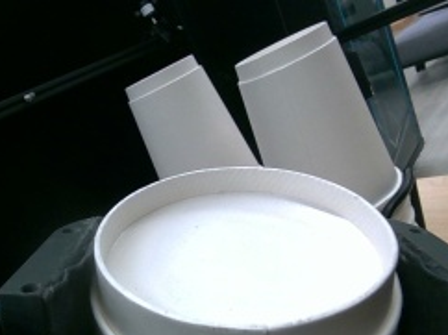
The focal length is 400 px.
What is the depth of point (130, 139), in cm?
132.4
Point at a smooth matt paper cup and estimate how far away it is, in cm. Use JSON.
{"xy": [247, 297], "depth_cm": 8.1}
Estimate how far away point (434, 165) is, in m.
2.013
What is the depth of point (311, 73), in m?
0.227
